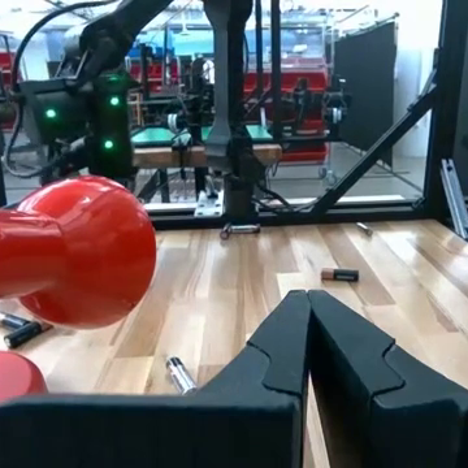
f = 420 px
Need to know: does aligning with the silver-and-black battery at (182, 378) require a leftward move of the jaws?

yes

In image space from the wrist cam, does the gripper go up or down toward the silver-and-black battery at (182, 378)?

In this camera frame, the fingers aim at the silver-and-black battery at (182, 378) once they move down.

Please estimate the fingertips' distance from the red desk lamp at (57, 254). No need to be exact.

The straight-line distance between the gripper tips and the red desk lamp at (57, 254) is 0.23m.

how far forward must the claw go to be level with the silver-and-black battery at (182, 378)
No need to be exact.

The silver-and-black battery at (182, 378) lies ahead of the gripper tips, along the gripper axis, by 0.20m.

